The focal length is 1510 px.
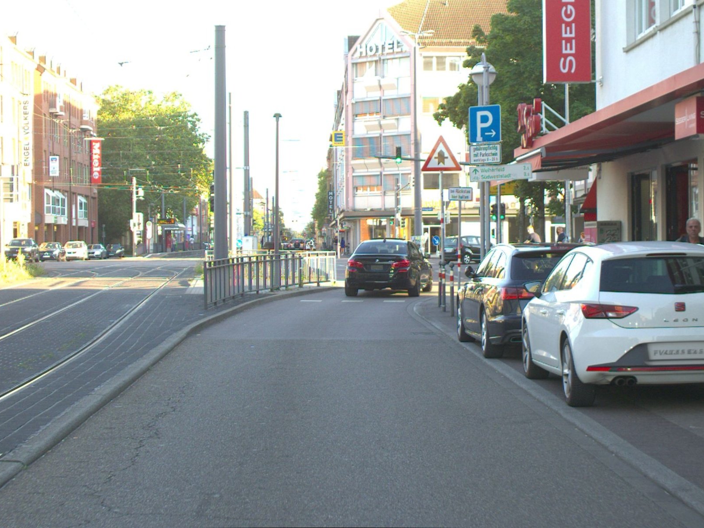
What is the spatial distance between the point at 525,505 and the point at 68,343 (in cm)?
1261

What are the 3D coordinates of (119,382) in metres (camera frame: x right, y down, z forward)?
(-2.30, 1.17, 14.92)

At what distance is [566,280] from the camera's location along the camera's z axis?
15.2 m

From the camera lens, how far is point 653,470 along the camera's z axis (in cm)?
996

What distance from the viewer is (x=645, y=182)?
3083 cm

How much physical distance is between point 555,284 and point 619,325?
2479 millimetres

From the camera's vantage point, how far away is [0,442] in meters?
10.6

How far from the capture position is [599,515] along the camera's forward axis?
8.52 metres

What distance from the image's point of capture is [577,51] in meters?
33.3

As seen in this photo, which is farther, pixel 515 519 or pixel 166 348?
pixel 166 348

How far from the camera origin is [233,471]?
982 cm

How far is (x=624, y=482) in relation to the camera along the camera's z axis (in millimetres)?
9616

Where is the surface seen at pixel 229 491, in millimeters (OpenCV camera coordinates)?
(-742, 1363, 9078)

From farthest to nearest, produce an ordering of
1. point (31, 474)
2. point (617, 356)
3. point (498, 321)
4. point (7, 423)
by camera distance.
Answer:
point (498, 321) > point (617, 356) > point (7, 423) > point (31, 474)

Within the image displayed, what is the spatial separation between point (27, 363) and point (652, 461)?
9213 mm

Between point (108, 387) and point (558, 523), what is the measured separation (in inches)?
285

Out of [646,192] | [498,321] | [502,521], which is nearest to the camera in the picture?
[502,521]

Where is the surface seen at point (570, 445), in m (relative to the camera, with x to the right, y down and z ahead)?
(1.64, 1.35, 11.33)

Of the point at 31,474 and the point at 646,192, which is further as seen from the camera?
the point at 646,192

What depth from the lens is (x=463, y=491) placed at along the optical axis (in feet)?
30.0

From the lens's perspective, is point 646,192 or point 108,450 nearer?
point 108,450

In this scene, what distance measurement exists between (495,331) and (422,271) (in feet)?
60.3

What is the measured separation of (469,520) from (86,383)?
7324 mm
